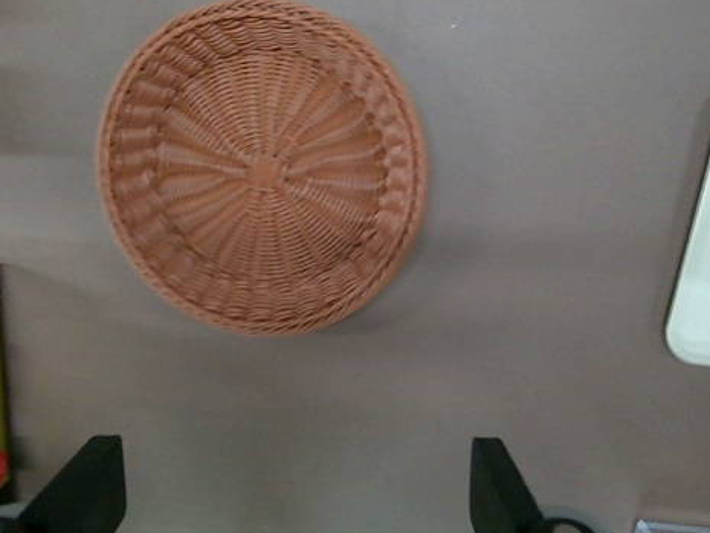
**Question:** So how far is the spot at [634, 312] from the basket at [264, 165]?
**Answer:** Around 15 inches, point to point.

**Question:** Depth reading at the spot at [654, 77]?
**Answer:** 20 inches from the camera.

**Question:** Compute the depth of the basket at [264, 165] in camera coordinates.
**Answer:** Approximately 22 inches.

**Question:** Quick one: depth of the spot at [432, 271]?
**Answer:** It's roughly 23 inches from the lens.

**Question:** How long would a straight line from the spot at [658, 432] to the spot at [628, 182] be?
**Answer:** Around 10 inches, point to point.

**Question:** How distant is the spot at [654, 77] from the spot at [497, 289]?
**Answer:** The distance is about 9 inches.

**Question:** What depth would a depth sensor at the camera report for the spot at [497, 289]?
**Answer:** Roughly 23 inches from the viewpoint.

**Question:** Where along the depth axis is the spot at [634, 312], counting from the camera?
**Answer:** The camera is 23 inches from the spot at [634, 312].

